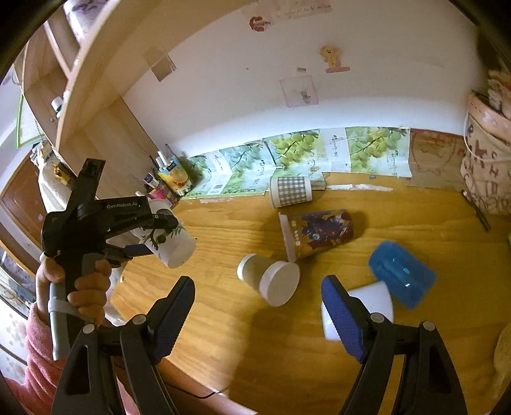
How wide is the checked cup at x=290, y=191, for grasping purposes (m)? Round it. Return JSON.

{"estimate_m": 0.06}

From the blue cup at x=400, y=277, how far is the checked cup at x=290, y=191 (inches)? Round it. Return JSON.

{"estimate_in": 10}

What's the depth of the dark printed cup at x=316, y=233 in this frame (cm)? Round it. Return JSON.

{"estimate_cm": 28}

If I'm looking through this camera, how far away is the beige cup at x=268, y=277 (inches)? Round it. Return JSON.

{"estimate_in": 10}

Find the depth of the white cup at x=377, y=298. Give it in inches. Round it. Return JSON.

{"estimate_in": 8}

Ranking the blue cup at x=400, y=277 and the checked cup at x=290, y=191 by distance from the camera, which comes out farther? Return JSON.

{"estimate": "checked cup"}

